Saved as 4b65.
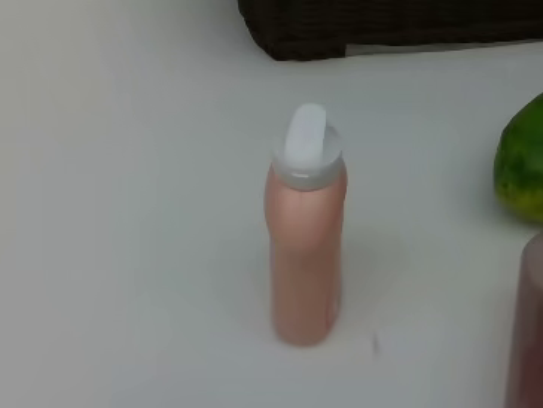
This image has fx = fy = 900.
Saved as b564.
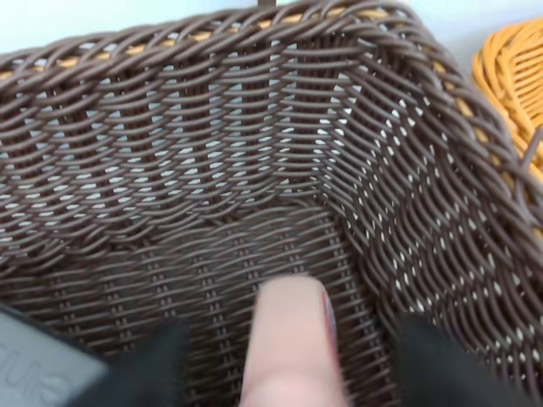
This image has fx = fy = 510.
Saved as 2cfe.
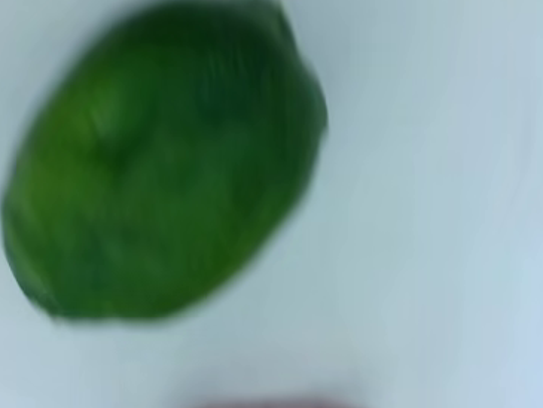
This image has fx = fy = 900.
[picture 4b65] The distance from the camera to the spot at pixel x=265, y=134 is 0.498 metres.
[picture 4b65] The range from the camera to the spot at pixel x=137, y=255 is 0.449 metres.
